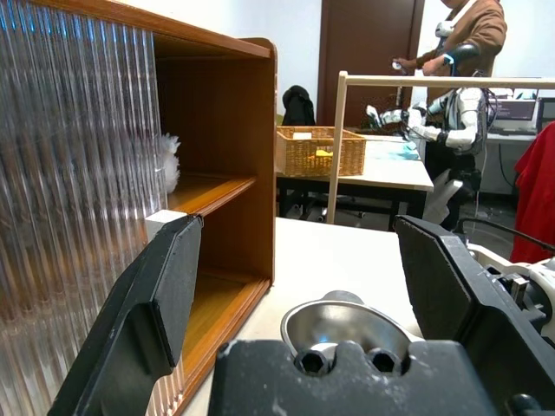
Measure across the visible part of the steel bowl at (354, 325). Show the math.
True size ≈ 12.4 cm
Opposite edges: (281, 326), (400, 325)
Size in pixels = √((400 - 281)² + (326 - 325)²) = 119 px
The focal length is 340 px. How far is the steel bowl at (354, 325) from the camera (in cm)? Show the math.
Distance = focal length × true size / size in pixels = 340 × 12.4 / 119 = 35.4 cm
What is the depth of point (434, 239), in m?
0.088
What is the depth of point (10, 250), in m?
0.151
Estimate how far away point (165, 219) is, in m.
0.231
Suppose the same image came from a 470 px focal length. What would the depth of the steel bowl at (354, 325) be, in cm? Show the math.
Distance = focal length × true size / size in pixels = 470 × 12.4 / 119 = 49.0 cm
